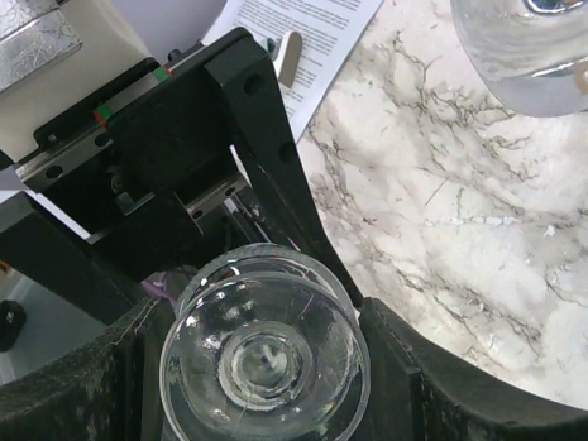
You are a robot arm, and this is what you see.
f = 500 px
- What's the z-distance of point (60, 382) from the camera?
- About 8.0 centimeters
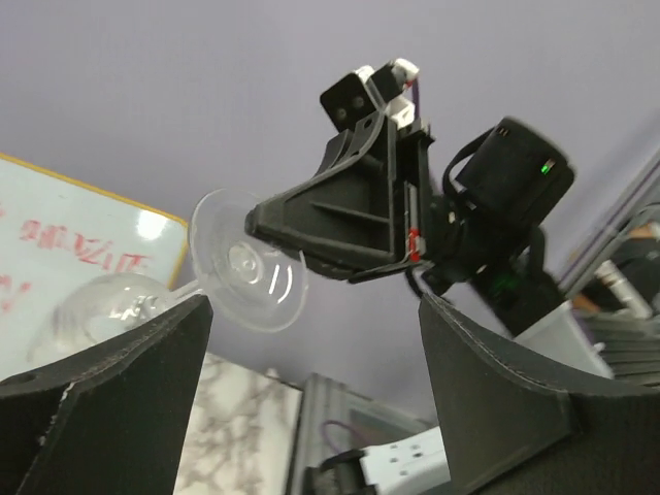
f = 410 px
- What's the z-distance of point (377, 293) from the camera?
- About 72.6 centimeters
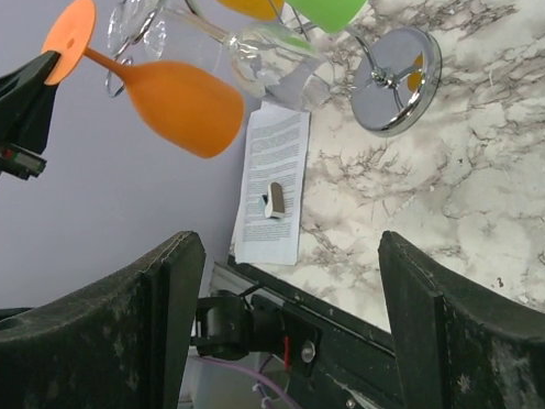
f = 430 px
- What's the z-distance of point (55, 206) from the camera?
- About 77.9 centimeters
